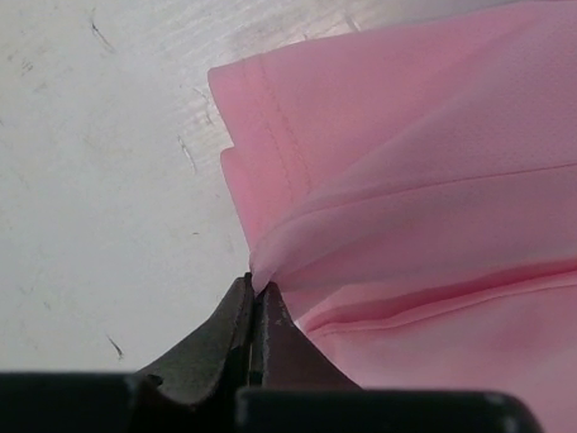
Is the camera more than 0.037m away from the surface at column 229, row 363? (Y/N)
Y
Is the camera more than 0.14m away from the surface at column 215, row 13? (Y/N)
Y
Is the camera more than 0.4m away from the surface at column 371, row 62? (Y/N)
N
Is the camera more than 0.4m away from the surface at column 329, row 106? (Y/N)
N
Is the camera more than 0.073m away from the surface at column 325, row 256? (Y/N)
Y
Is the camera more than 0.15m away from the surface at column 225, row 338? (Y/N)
N
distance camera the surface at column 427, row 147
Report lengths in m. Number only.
0.162
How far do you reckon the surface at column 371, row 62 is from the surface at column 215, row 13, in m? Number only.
0.062
